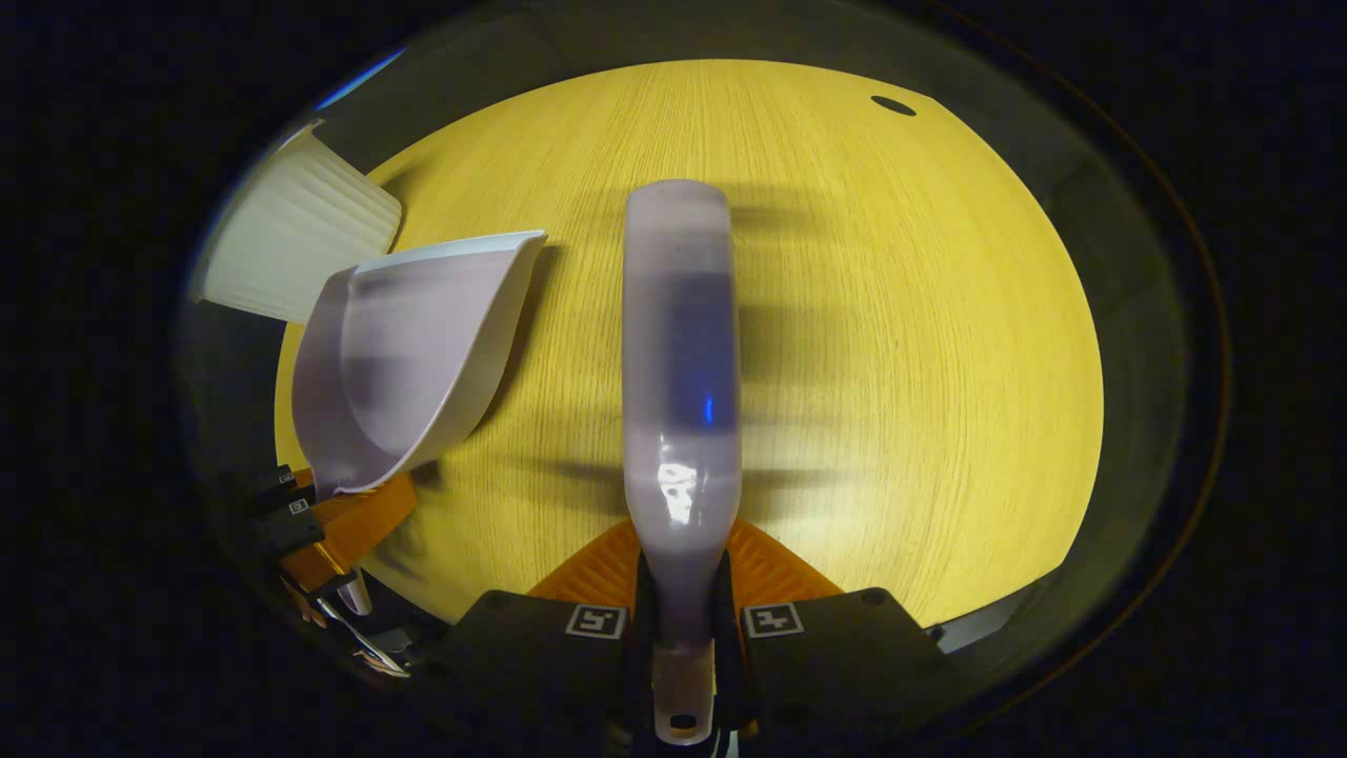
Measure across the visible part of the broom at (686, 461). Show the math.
True span: about 3.2 cm
Opposite edges: (624, 464), (739, 460)
Span in the image = sqrt((739 - 624)^2 + (464 - 460)^2) = 115 px
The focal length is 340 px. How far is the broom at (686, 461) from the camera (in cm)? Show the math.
Depth = focal length * true span / span in the image = 340 * 3.2 / 115 = 9.5 cm
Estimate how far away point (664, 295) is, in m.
0.089
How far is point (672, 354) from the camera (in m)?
0.088
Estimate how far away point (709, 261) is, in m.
0.090
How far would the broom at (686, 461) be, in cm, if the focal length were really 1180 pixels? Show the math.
Depth = focal length * true span / span in the image = 1180 * 3.2 / 115 = 32.8 cm
